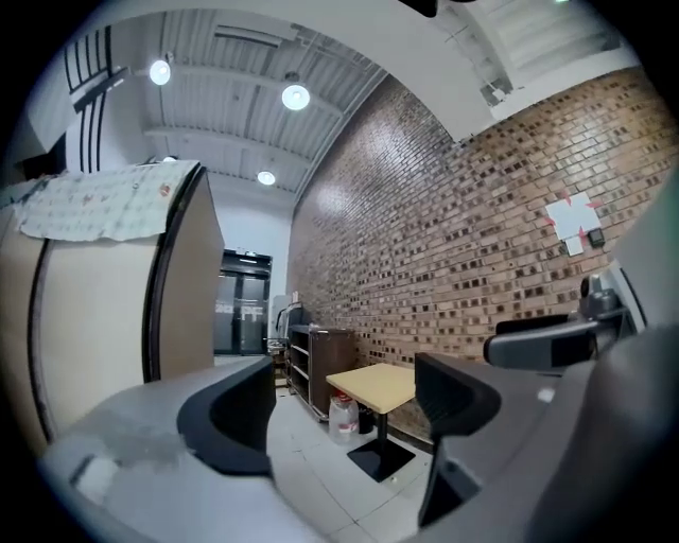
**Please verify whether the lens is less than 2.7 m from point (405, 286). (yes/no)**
Yes

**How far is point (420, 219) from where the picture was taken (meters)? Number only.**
1.25

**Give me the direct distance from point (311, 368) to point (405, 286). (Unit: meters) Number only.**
1.24

